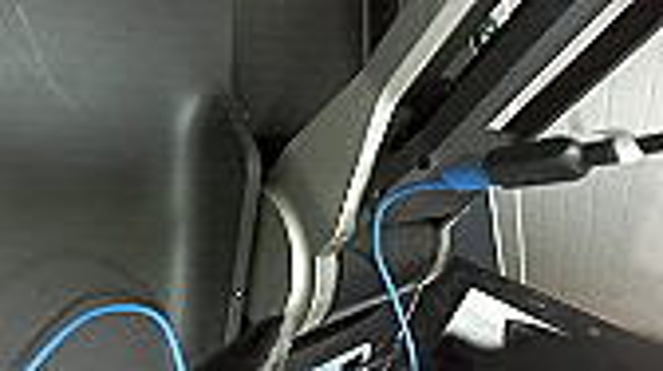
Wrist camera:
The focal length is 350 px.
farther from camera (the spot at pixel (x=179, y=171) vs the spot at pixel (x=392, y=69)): the spot at pixel (x=179, y=171)
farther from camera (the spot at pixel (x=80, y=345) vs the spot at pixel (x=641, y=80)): the spot at pixel (x=641, y=80)
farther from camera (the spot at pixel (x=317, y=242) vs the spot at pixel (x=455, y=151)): the spot at pixel (x=317, y=242)
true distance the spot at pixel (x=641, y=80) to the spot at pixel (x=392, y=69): 77.6cm
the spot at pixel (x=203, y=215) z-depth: 24.1cm
